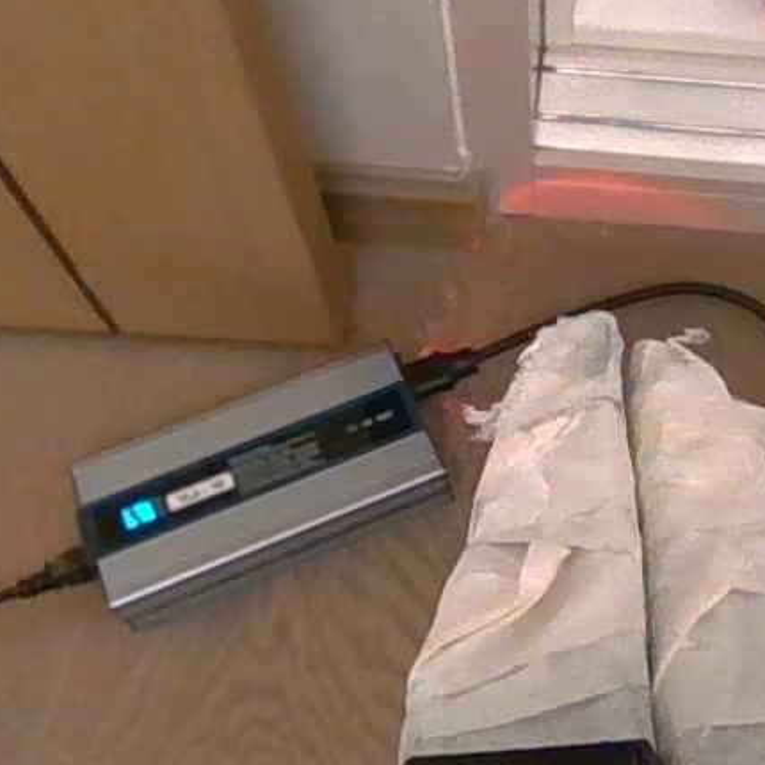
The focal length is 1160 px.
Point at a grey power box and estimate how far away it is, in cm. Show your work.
Pixel: (258, 481)
Edge pixels: (89, 551), (418, 416)
Size in the image = √((418 - 89)² + (551 - 416)²) = 356 px
Actual size ≈ 21.8 cm
Depth = focal length × actual size / size in the image = 1160 × 21.8 / 356 = 71.0 cm
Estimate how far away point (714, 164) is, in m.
0.801
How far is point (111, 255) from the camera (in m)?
0.715
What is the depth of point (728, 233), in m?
0.850
